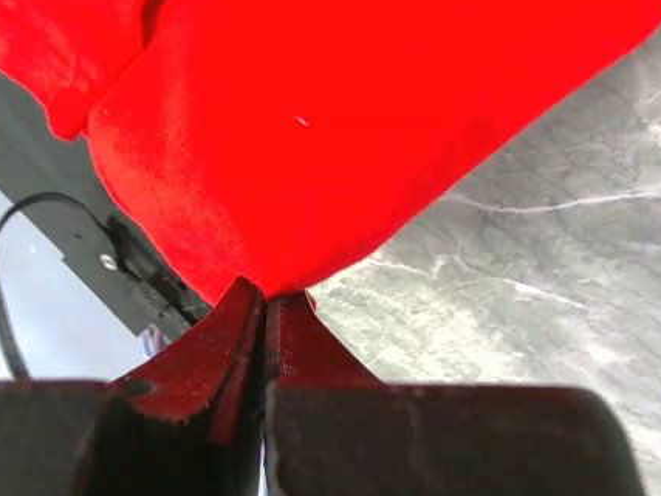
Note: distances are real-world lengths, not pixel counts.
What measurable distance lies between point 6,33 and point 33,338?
0.366 metres

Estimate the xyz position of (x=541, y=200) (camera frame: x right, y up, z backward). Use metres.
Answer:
(0.060, 0.014, -0.178)

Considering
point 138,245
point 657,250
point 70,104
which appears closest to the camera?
point 657,250

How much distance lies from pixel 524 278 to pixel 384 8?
99 mm

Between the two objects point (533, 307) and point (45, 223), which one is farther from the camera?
point (45, 223)

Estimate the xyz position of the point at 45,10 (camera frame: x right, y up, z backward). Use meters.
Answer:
(-0.092, 0.077, -0.186)

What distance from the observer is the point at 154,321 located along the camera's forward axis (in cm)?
34.0

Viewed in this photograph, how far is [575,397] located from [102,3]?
0.187 meters

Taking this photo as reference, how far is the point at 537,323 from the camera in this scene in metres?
0.207

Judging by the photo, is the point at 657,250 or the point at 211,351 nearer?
the point at 211,351

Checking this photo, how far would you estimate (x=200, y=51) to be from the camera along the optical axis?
16.8 cm

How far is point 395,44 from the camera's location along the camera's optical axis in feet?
0.479

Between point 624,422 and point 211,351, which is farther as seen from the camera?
point 624,422

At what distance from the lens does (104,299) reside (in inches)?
14.42

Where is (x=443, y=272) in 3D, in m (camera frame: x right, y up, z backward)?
(0.039, -0.008, -0.215)

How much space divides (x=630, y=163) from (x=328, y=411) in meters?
0.149

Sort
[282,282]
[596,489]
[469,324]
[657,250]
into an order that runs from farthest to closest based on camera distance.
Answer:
[469,324] > [657,250] > [282,282] > [596,489]

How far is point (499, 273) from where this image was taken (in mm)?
203

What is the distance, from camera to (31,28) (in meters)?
0.191

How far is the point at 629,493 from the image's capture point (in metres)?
0.032

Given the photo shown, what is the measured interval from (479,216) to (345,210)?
0.195 ft

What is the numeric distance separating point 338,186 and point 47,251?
0.288 m

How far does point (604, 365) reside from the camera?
20.3 cm
